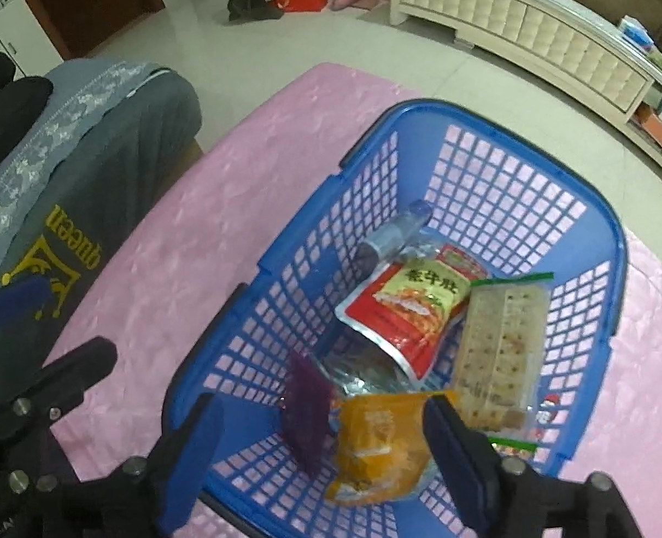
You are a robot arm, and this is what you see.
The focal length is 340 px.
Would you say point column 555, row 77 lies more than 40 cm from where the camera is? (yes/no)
yes
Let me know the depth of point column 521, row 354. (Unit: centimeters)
Estimated at 17.1 cm.
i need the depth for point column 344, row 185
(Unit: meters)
Depth: 0.174 m.
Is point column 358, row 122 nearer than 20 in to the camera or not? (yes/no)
yes
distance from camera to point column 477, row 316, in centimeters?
That's 21.2 cm.
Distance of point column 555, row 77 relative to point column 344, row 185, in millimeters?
Just about 1437 mm.
